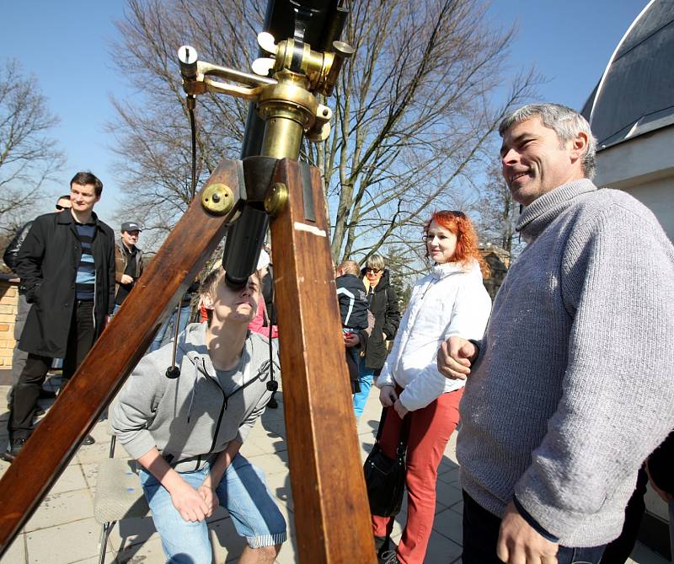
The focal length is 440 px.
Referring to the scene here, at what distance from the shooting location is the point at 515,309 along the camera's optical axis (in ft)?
4.06

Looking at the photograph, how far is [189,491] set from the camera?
1.73m

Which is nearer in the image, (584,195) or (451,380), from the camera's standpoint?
(584,195)

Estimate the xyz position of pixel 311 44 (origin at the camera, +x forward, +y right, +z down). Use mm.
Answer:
(1102, -65, -597)

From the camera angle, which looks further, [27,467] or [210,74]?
[210,74]

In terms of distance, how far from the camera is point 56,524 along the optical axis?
256 cm

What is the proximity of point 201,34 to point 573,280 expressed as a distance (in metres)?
10.9

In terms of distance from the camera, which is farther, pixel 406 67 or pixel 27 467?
pixel 406 67

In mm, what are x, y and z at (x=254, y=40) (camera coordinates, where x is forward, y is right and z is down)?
(9758, -1846, -5360)

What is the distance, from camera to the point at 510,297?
4.23ft

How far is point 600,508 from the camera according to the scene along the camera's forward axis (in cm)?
96

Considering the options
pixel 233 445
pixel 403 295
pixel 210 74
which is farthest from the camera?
pixel 403 295

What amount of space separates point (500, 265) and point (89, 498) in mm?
13135

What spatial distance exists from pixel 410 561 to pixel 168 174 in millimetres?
12361

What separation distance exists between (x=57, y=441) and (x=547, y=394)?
3.66 feet

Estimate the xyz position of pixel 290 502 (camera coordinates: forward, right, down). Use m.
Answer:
(3.07, -0.33, 1.54)

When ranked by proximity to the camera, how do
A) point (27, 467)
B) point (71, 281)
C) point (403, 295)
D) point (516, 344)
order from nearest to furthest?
1. point (27, 467)
2. point (516, 344)
3. point (71, 281)
4. point (403, 295)

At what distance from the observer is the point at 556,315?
3.69ft

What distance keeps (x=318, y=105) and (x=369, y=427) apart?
4619 mm

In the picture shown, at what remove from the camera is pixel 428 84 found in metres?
10.9

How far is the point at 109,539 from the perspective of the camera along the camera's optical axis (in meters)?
2.47

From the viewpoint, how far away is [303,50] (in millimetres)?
955

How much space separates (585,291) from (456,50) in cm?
1107
